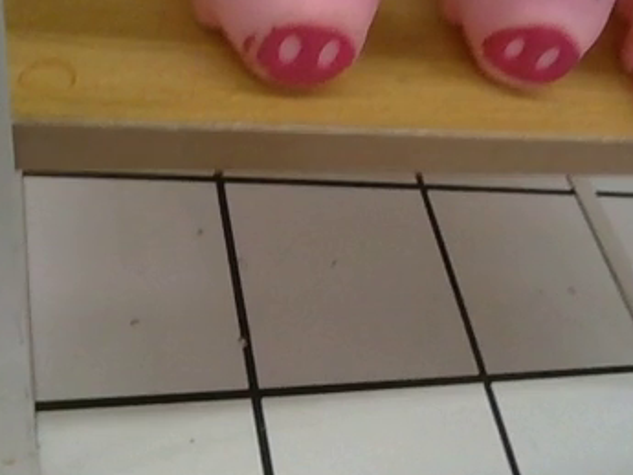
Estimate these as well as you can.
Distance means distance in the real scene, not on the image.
how far apart the spot at pixel 226,413 and the spot at pixel 228,400
0.2 inches.

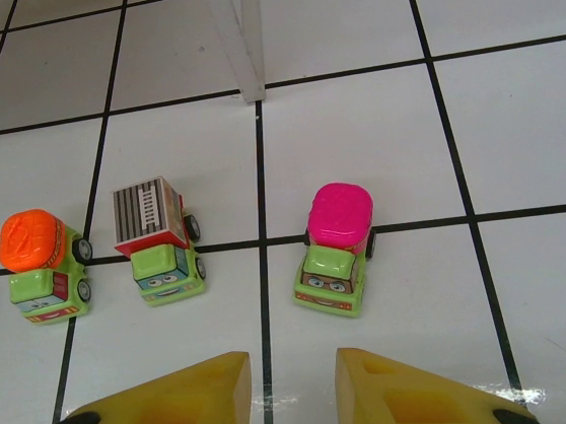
how far apart the spot at pixel 414,230 and the spot at pixel 489,115
[1] 1.7 inches [2] 3.0 inches
2

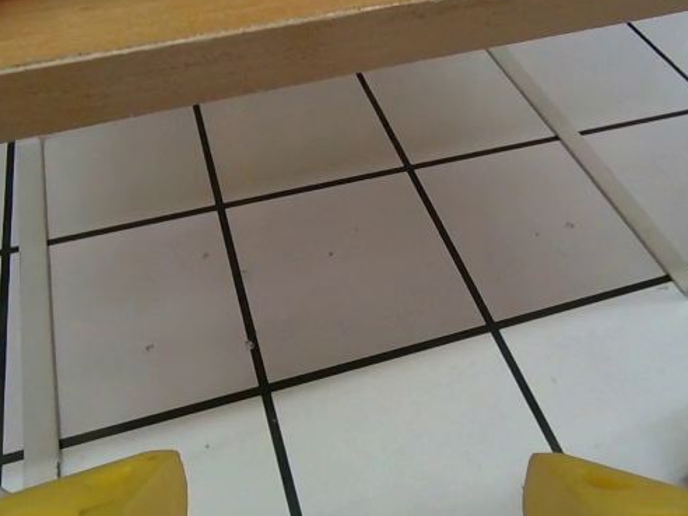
how far apart the spot at pixel 414,267 and the spot at pixel 306,31
[1] 13.1 inches [2] 3.8 inches [3] 2.1 inches [4] 7.1 inches
4

